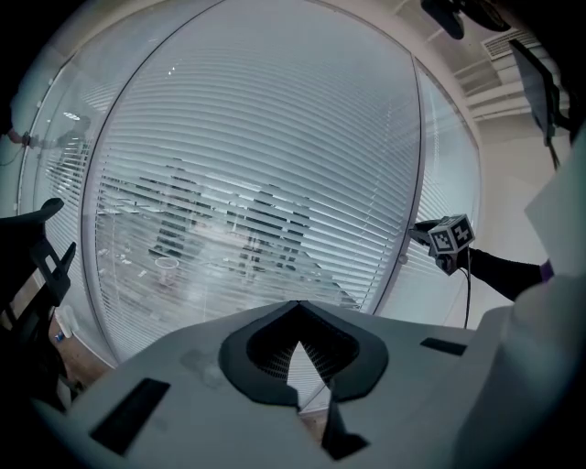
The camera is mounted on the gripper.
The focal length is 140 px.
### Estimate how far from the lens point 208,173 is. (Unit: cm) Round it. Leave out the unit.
25

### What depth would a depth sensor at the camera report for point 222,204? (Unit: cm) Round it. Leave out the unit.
27

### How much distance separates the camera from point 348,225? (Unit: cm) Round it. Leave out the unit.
34

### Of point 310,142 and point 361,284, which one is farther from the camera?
point 361,284

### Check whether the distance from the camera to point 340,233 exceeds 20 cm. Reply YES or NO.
YES.

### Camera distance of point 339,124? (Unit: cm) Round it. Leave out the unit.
29

